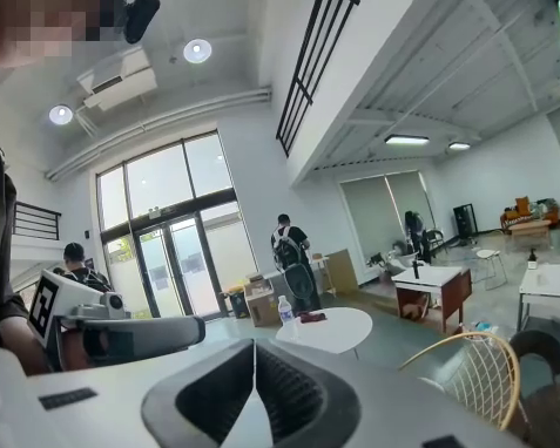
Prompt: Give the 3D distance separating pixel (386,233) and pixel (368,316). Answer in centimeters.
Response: That's roughly 450.7 centimeters.

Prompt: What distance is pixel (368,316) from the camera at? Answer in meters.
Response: It's 0.794 meters away.

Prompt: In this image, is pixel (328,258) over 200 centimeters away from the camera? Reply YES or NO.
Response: YES

